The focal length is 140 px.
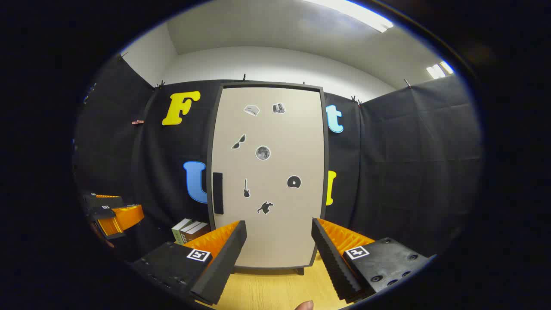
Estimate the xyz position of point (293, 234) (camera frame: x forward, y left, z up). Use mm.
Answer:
(381, -55, -276)

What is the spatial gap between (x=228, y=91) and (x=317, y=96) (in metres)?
0.31

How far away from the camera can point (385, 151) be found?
783mm

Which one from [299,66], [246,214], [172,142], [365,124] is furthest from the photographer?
[299,66]

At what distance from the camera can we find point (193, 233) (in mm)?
463

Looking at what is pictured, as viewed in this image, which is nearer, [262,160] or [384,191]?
[262,160]

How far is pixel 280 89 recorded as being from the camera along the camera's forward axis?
0.42m

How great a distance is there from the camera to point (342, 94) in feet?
4.06

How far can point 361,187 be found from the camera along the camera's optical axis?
982 millimetres

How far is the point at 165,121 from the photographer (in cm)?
71.1

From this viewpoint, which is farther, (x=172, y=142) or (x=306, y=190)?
(x=172, y=142)

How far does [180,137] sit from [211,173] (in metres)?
0.60

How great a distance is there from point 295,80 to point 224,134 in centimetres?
113.0

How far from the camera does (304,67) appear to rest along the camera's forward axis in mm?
1183

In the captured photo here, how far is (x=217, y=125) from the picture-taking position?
1.305 feet

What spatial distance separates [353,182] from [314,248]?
89.1 cm

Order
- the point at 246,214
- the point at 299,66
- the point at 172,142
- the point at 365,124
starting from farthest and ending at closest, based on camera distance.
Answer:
1. the point at 299,66
2. the point at 365,124
3. the point at 172,142
4. the point at 246,214

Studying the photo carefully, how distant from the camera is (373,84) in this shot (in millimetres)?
1450

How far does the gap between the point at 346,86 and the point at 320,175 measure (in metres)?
1.53

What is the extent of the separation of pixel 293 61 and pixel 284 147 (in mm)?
1405

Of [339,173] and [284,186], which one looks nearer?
[284,186]

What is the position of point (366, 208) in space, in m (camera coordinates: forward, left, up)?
(0.885, -0.729, -0.460)

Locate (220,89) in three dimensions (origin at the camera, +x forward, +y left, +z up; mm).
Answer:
(410, 201, 279)
